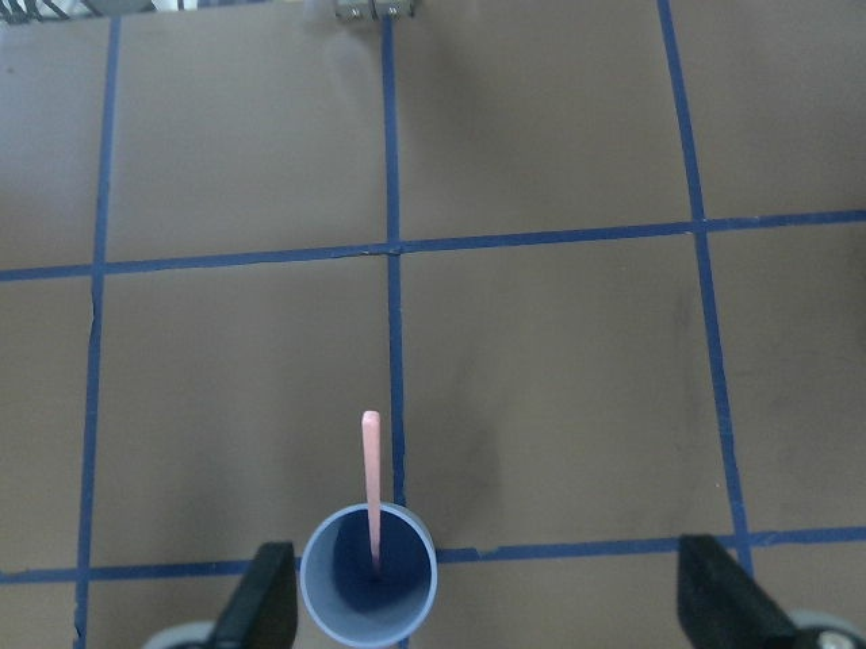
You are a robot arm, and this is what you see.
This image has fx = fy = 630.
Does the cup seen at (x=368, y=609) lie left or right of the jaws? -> left
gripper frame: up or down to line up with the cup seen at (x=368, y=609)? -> down
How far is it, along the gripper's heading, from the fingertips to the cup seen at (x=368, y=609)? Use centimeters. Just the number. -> 23.5
